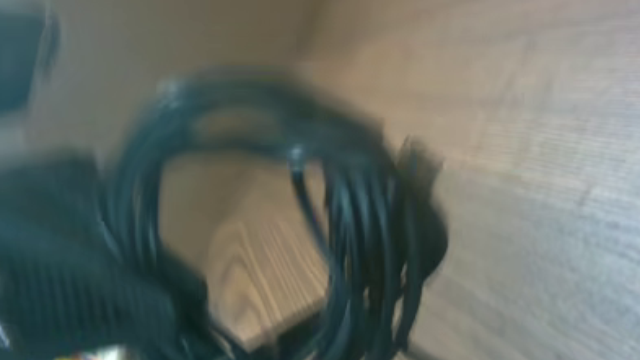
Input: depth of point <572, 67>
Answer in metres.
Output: Roughly 0.317 metres
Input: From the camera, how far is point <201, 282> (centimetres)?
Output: Roughly 15.7 centimetres
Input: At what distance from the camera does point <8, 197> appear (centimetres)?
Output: Roughly 16.0 centimetres
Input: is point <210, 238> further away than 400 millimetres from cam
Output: Yep
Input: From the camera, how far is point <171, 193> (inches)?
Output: Roughly 35.8 inches
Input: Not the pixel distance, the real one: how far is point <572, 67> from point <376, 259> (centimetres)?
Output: Roughly 23.7 centimetres
